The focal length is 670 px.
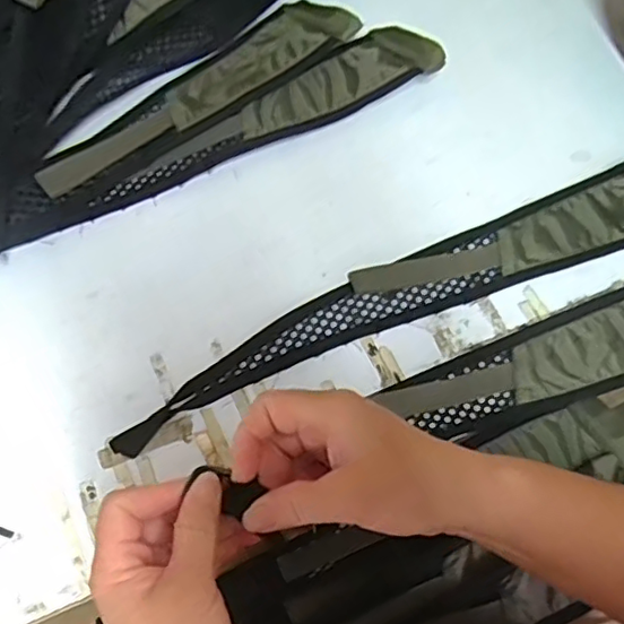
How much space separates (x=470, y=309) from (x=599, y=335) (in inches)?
3.90

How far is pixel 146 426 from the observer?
1.546 feet

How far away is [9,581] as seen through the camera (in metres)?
0.427

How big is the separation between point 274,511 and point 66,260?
0.291 meters

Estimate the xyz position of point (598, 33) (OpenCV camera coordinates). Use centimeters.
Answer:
(25.9, -24.8, 63.7)

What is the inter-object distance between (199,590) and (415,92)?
0.459 metres

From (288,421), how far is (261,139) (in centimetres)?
30.2

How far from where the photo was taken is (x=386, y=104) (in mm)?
588

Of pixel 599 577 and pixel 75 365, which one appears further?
pixel 75 365

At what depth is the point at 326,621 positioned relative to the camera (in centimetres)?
46.7

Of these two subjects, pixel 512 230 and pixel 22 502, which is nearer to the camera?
pixel 22 502

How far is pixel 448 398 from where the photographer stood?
0.488 metres

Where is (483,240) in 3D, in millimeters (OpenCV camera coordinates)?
(138, -56, 547)

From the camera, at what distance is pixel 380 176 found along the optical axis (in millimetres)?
567

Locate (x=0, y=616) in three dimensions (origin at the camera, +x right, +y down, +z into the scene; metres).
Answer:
(-0.203, 0.199, 0.416)

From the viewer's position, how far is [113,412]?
475 millimetres

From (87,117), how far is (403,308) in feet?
0.953

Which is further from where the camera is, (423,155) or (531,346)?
(423,155)

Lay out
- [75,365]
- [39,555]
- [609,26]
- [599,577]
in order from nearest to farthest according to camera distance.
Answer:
[599,577] → [39,555] → [75,365] → [609,26]

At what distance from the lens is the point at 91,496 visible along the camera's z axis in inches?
17.80

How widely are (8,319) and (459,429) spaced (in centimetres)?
34.2

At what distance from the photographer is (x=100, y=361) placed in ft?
1.610

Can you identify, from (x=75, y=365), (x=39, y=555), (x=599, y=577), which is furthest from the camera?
(x=75, y=365)
